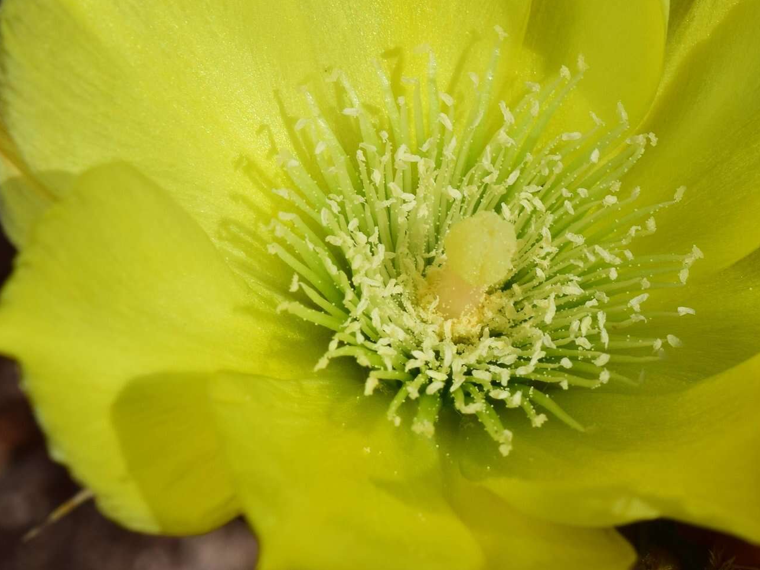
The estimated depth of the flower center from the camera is sixteen centimetres.
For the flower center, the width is three centimetres.
